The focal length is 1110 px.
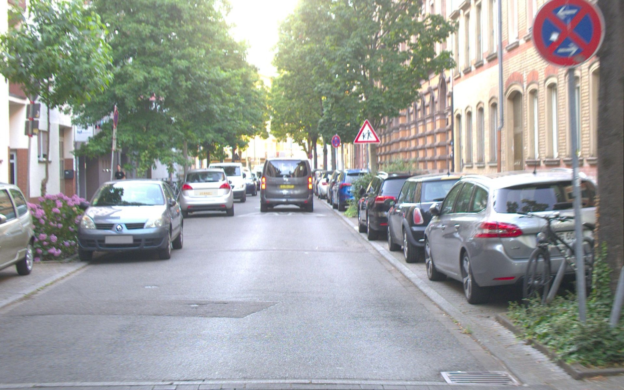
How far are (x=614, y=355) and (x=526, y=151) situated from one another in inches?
988

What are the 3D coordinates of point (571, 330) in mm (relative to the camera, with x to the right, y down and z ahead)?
(2209, 1168, 9417)

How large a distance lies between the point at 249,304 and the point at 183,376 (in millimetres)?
4545

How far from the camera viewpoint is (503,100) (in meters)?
35.4

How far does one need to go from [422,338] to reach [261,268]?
7312 millimetres

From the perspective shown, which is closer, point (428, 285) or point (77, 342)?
point (77, 342)

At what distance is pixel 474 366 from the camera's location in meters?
9.16

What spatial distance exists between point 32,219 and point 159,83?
1934 centimetres

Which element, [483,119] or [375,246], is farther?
[483,119]

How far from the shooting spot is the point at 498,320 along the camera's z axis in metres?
11.5

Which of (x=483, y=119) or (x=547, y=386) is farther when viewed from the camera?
(x=483, y=119)

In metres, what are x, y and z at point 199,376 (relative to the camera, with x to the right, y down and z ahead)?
(-0.86, 1.43, 8.64)

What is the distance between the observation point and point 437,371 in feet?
28.9

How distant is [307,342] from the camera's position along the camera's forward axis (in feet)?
33.7

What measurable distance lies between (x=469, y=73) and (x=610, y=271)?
32.5 metres

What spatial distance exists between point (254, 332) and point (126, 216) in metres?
8.92

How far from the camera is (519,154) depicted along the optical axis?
33.1m

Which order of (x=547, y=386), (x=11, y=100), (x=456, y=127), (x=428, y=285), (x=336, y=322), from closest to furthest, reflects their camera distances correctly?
(x=547, y=386)
(x=336, y=322)
(x=428, y=285)
(x=11, y=100)
(x=456, y=127)

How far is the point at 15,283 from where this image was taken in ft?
52.3

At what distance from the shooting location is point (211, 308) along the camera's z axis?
504 inches

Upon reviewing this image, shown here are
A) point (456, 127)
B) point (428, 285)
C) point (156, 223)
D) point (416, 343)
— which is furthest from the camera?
point (456, 127)

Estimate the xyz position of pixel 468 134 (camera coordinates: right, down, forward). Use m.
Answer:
(6.13, -2.17, 43.11)

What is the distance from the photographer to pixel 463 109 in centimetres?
4337
